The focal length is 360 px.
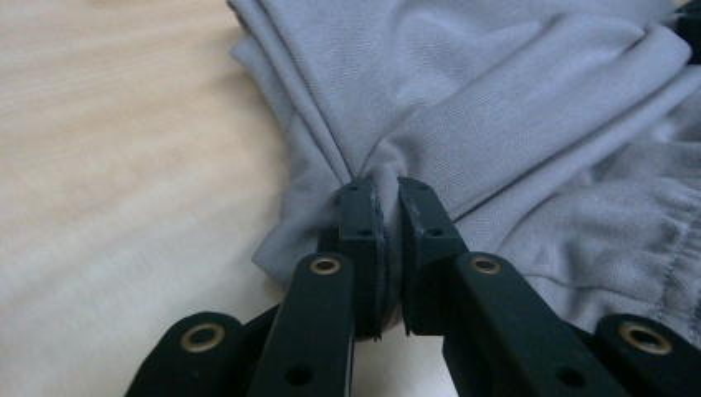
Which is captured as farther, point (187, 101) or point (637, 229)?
point (187, 101)

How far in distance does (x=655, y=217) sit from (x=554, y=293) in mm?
43

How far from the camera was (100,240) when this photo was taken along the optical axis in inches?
4.07

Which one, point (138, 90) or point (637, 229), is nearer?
point (637, 229)

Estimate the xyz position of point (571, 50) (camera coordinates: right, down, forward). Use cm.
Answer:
(8.7, -5.9, 14.1)

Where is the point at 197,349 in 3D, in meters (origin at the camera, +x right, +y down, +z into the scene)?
(-0.024, 0.023, 0.055)

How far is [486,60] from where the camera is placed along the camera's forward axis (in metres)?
0.138

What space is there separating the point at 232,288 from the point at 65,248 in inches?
1.91

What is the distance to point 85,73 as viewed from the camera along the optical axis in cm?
12.9

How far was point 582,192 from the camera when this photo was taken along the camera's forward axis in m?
0.118

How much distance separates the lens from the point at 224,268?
10.5cm

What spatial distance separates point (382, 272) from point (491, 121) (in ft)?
0.206

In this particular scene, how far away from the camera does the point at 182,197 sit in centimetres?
11.3

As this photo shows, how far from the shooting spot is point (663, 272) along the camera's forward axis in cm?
10.0

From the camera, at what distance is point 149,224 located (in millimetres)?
108

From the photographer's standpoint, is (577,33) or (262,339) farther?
(577,33)

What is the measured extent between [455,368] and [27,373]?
3.98 inches
